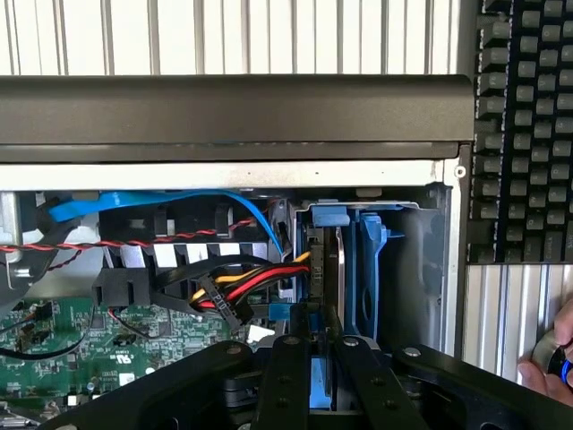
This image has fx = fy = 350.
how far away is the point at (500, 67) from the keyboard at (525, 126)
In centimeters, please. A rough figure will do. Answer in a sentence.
A straight line from the keyboard at (525, 126) to the point at (500, 67) would be 5 cm long.

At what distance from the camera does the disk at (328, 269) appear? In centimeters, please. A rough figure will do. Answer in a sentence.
The camera's distance to the disk at (328, 269) comes out to 17 cm.

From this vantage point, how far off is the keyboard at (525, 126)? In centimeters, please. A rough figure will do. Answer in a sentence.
In this image, the depth of the keyboard at (525, 126) is roughly 29 cm.

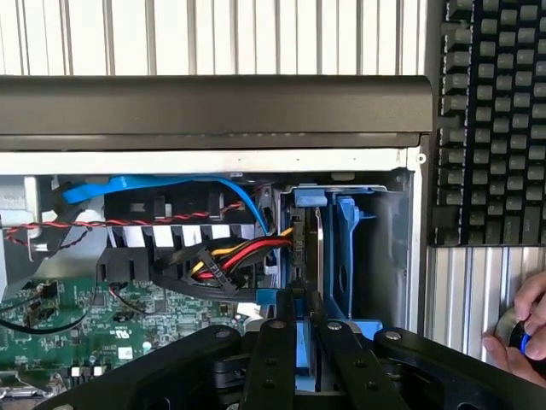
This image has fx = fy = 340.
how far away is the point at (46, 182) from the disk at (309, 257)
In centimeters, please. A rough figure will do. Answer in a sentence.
A straight line from the disk at (309, 257) to the point at (46, 182) would be 15 cm long.

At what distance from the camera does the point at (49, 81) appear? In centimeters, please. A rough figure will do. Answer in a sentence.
The camera's distance to the point at (49, 81) comes out to 16 cm.

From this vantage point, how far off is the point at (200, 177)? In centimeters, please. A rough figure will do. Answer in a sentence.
In this image, the depth of the point at (200, 177) is roughly 20 cm.

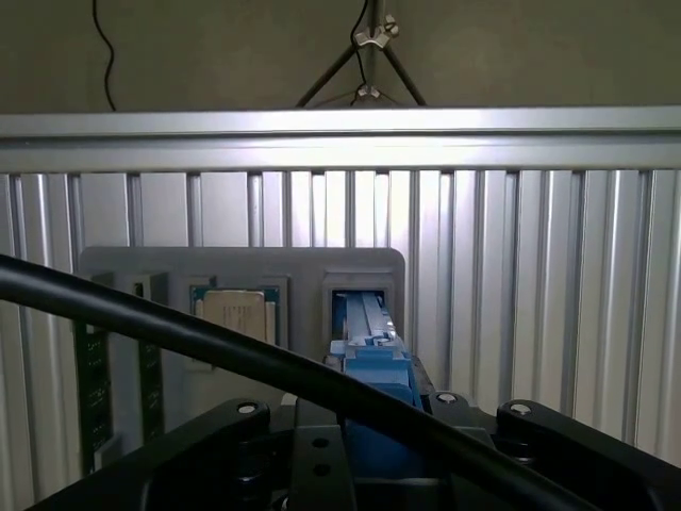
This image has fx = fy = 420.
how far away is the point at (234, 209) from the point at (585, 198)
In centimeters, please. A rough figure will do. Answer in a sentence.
A straight line from the point at (585, 198) to the point at (234, 209) would be 22 cm long.

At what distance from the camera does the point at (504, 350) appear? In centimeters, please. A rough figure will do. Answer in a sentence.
The camera's distance to the point at (504, 350) comes out to 27 cm.

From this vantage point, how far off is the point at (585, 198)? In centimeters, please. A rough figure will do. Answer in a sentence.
In this image, the depth of the point at (585, 198) is roughly 26 cm.

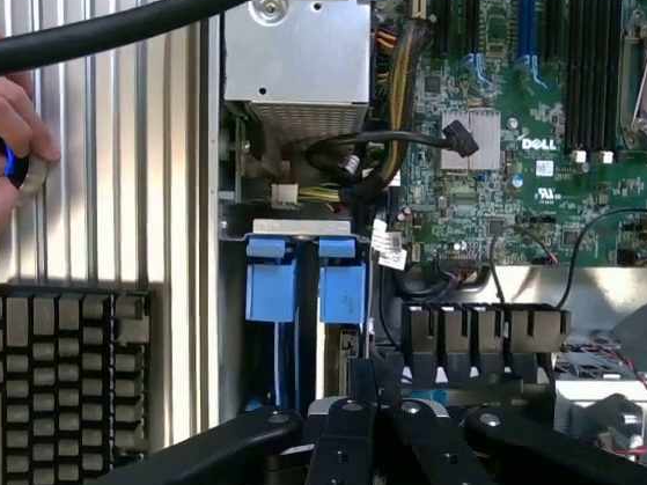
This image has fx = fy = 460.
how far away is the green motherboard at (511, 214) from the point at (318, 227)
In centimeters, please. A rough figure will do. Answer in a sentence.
A straight line from the point at (318, 227) to the green motherboard at (511, 214) would be 20 cm long.

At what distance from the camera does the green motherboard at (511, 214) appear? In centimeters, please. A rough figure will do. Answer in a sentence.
The camera's distance to the green motherboard at (511, 214) comes out to 35 cm.

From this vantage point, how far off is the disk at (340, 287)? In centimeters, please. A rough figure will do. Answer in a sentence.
In this image, the depth of the disk at (340, 287) is roughly 21 cm.

